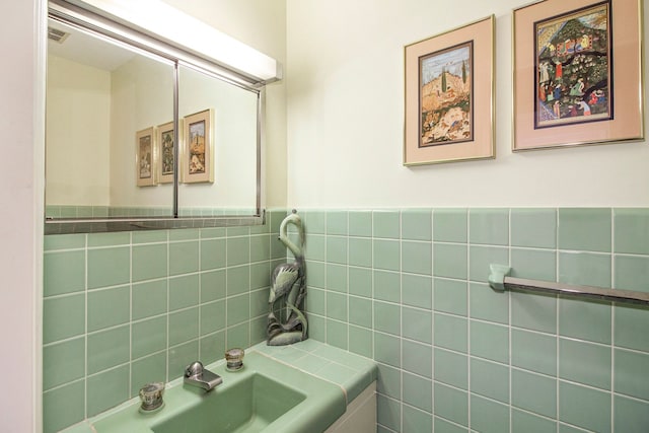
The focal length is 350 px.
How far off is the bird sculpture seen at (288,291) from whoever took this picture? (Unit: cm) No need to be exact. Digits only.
130
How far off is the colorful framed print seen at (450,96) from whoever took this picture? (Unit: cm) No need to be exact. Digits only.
105
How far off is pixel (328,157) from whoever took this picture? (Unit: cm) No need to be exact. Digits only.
132
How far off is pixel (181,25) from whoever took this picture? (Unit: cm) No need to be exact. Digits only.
98
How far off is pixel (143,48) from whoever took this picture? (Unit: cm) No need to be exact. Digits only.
101
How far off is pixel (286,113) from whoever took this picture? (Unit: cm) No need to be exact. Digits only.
145
